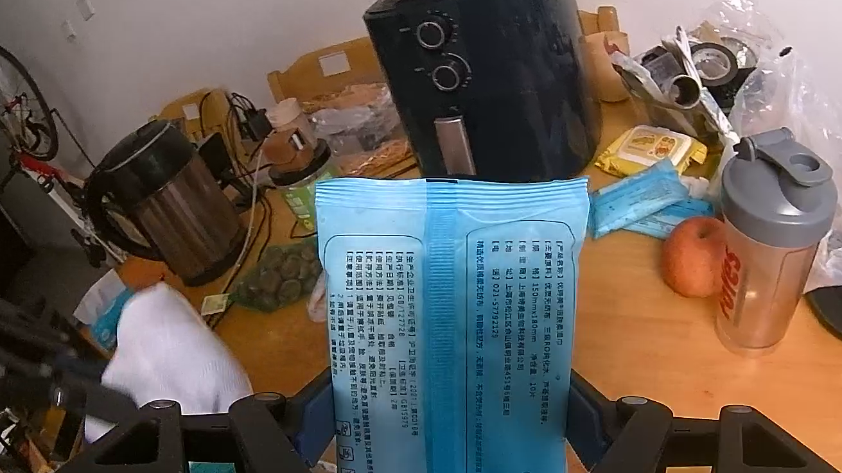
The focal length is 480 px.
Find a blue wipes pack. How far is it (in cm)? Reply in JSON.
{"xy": [452, 280], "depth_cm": 12.1}
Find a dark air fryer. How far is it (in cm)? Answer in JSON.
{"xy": [481, 66], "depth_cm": 48.6}
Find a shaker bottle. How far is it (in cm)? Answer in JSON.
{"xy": [777, 188], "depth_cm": 25.1}
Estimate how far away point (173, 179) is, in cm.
60.8
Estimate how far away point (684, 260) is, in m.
0.398
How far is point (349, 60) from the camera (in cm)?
95.4
